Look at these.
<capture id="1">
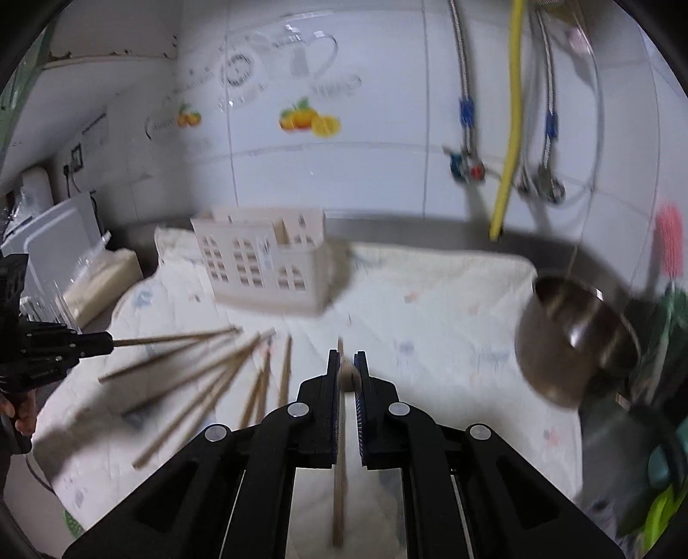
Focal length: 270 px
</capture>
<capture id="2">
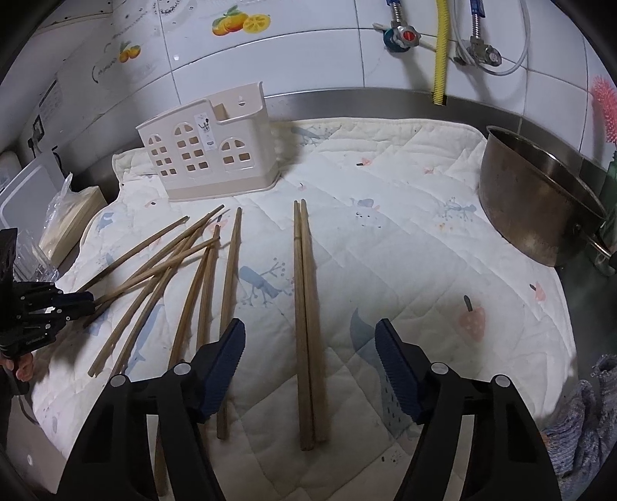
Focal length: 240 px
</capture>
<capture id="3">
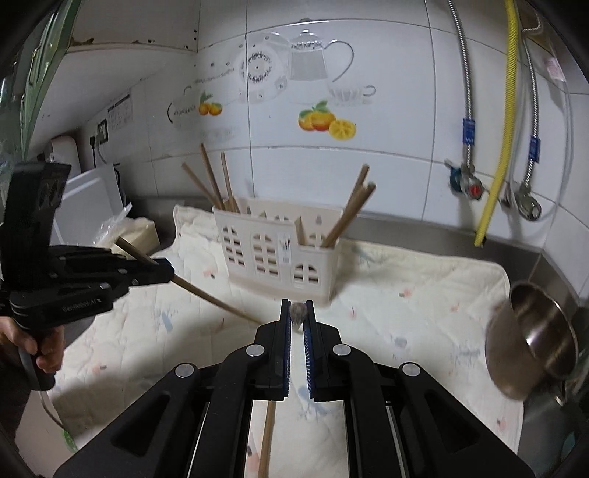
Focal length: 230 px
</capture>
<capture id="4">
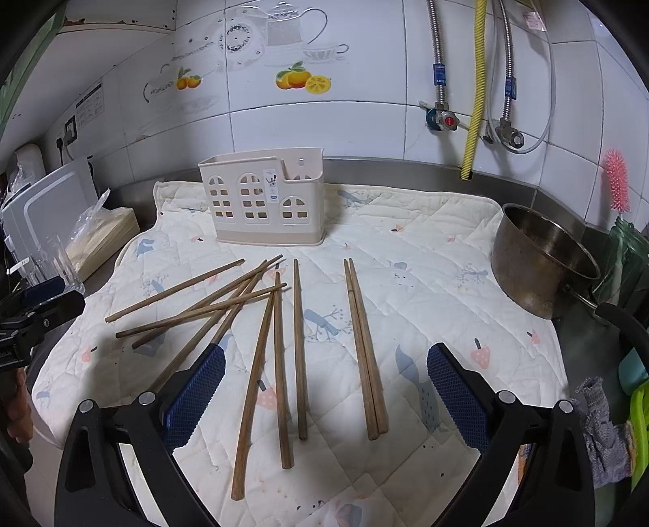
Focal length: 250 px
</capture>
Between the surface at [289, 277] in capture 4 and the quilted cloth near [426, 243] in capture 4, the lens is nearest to the surface at [289, 277] in capture 4.
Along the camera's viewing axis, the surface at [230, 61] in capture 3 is 313 mm out.
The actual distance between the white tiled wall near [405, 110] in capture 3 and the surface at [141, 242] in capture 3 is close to 640 mm.
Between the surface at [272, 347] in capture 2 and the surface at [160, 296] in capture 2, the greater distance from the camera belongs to the surface at [160, 296] in capture 2.
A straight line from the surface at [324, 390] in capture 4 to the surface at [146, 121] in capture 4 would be 648 mm long.
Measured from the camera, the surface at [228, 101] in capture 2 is 259 mm away.
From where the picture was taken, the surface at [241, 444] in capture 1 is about 68 mm away.
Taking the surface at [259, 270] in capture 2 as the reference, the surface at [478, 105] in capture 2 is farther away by 44 mm.
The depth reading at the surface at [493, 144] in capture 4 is 348 mm.
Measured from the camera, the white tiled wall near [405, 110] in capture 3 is 277 mm away.
